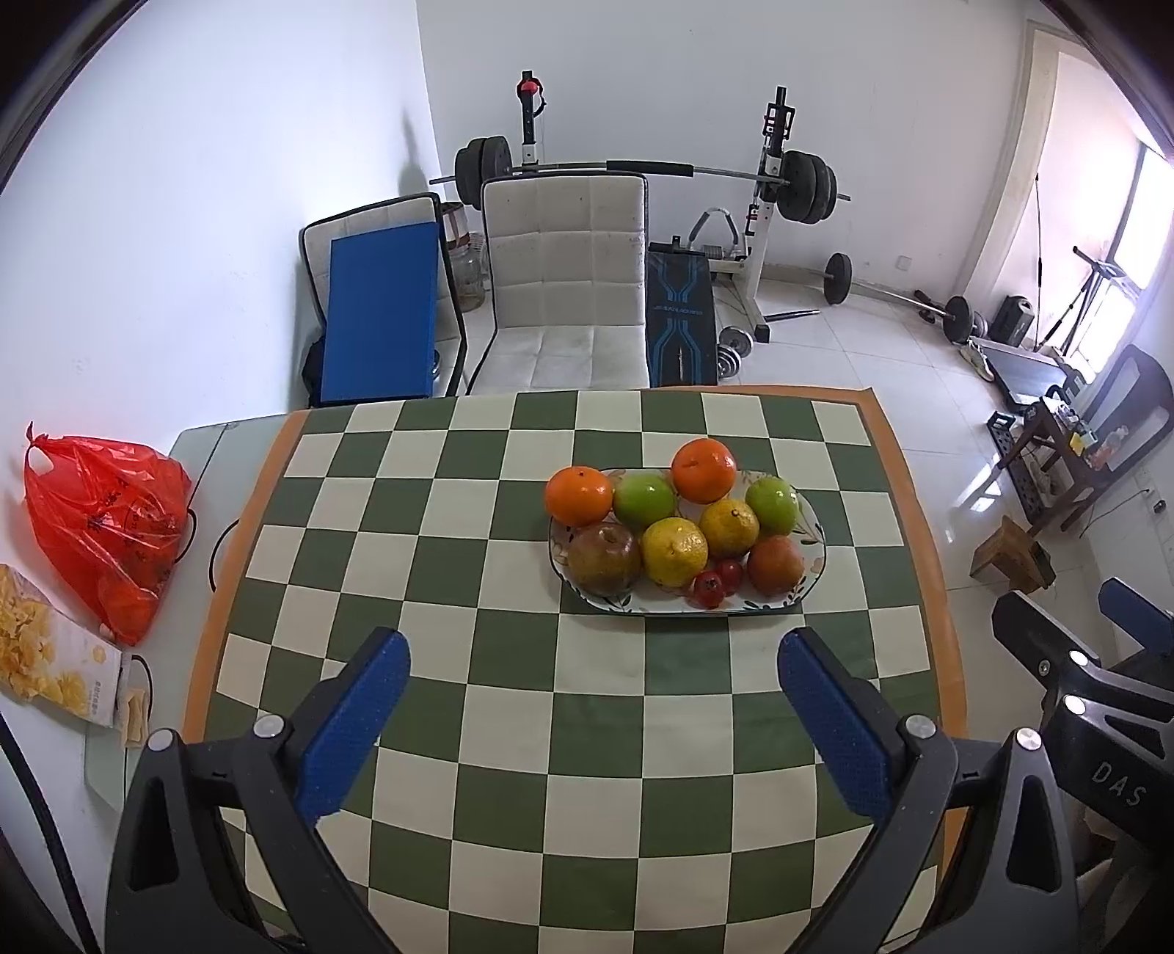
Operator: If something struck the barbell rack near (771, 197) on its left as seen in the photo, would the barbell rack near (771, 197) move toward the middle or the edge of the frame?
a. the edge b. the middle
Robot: a. the edge
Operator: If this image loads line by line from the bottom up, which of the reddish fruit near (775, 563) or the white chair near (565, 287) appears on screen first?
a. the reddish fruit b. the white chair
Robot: a. the reddish fruit
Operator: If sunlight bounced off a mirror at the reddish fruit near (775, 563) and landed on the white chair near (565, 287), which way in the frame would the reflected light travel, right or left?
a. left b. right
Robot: a. left
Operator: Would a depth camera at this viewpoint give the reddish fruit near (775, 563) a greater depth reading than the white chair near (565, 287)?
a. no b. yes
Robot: a. no
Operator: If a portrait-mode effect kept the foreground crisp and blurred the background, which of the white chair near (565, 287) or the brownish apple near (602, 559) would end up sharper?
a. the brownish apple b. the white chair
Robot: a. the brownish apple
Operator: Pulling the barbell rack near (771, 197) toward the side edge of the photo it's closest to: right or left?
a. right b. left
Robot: a. right
